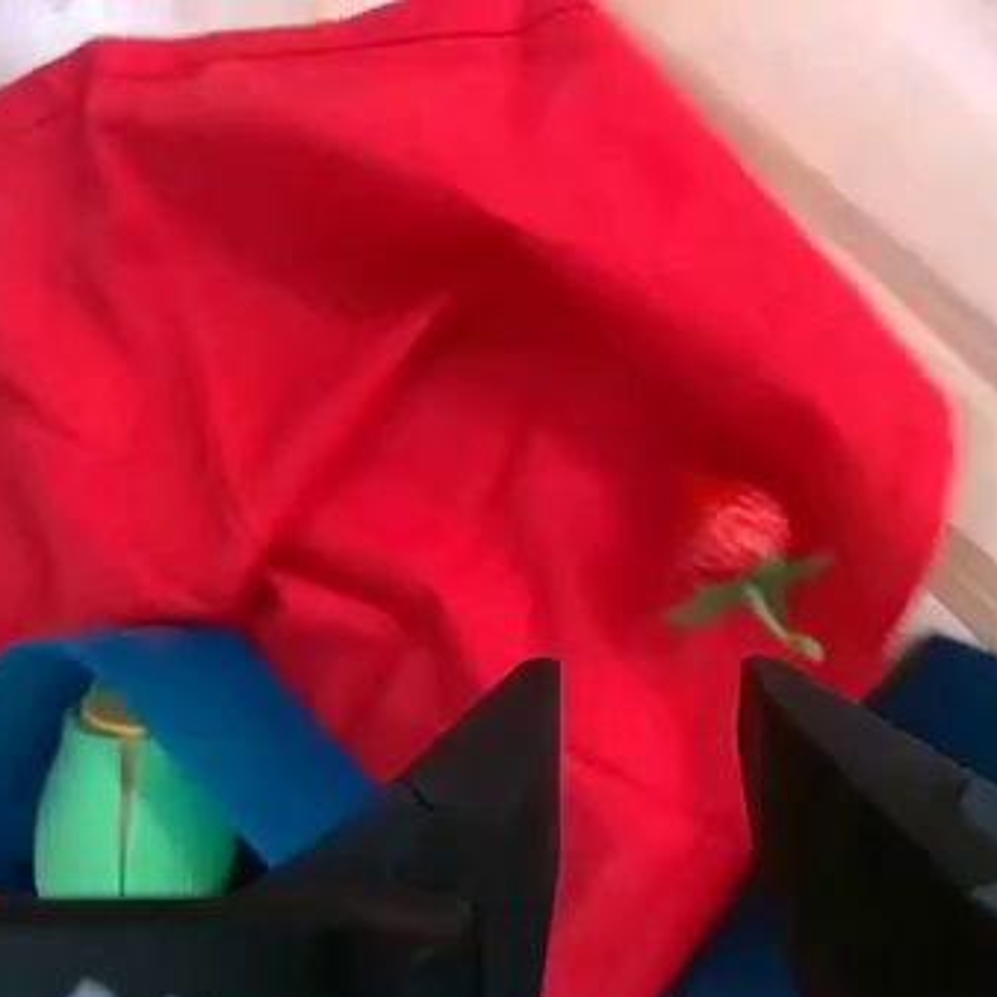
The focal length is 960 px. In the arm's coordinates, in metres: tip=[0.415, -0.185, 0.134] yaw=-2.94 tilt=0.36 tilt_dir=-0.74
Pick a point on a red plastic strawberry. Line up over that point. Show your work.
Red plastic strawberry: pixel (744, 570)
Going straight down, the gripper lands at: (723, 586)
Gap right in the picture ≈ 0.005 m
Gap up in the picture ≈ 0.004 m
Picture right, in the arm's axes = (cos(yaw), sin(yaw)) = (cos(-2.94), sin(-2.94)) = (-0.980, -0.200)
Picture up, in the arm's axes = (-sin(yaw), cos(yaw)) = (0.200, -0.980)
Move = gap right * picture right + gap up * picture up = 0.005 * (-0.980, -0.200) + 0.004 * (0.200, -0.980) = (-0.004, -0.005) m
New position = tip + move = (0.415, -0.185) + (-0.004, -0.005) = (0.411, -0.190) m
Length of the move = sqrt((-0.004)^2 + (-0.005)^2) = 0.006 m
Already lined up (within 0.02 m)? 0.006 < 0.02, so yes
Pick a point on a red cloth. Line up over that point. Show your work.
Red cloth: pixel (272, 337)
Going straight down, the gripper lands at: (723, 586)
Gap right in the picture ≈ -0.115 m
Gap up in the picture ≈ 0.059 m
Picture right, in the arm's axes = (cos(yaw), sin(yaw)) = (cos(-2.94), sin(-2.94)) = (-0.980, -0.200)
Picture up, in the arm's axes = (-sin(yaw), cos(yaw)) = (0.200, -0.980)
Move = gap right * picture right + gap up * picture up = -0.115 * (-0.980, -0.200) + 0.059 * (0.200, -0.980) = (0.125, -0.035) m
New position = tip + move = (0.415, -0.185) + (0.125, -0.035) = (0.540, -0.220) m
Length of the move = sqrt(0.125^2 + (-0.035)^2) = 0.130 m
Already lined up (within 0.02 m)? 0.130 >= 0.02, so no
